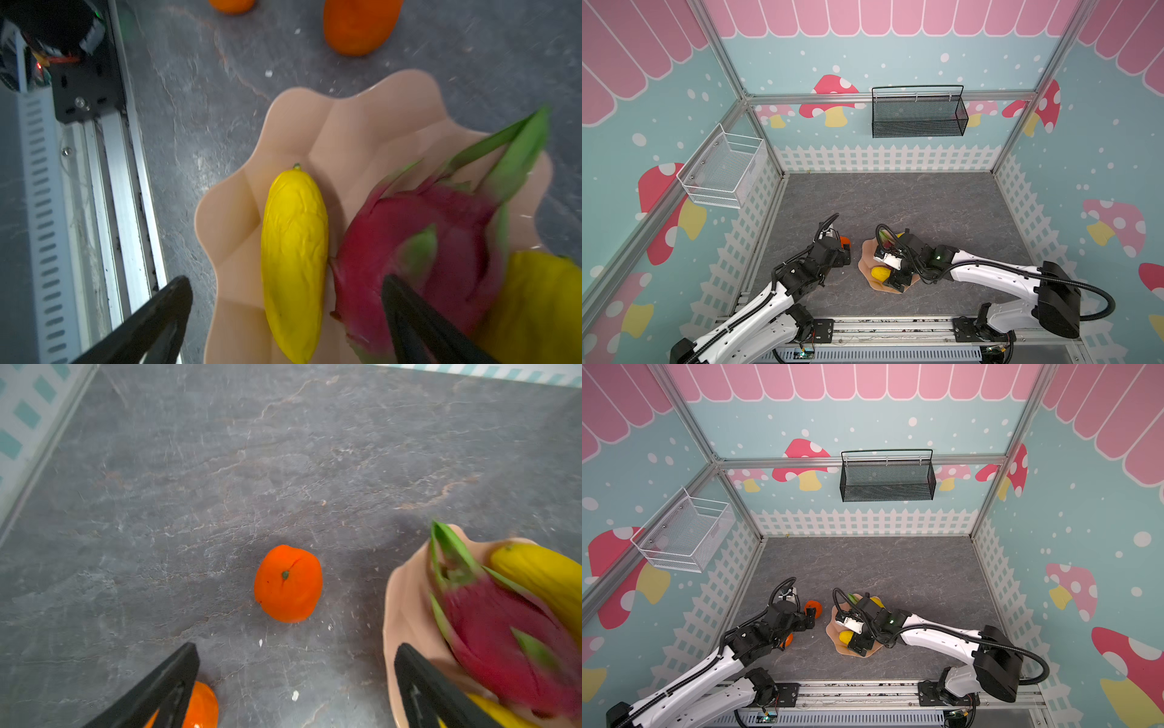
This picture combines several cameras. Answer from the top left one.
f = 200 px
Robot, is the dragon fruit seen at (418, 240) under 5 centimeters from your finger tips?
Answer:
No
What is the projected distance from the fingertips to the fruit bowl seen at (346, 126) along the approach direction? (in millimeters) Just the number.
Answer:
111
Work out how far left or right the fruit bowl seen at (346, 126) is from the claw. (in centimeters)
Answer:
right by 5.4
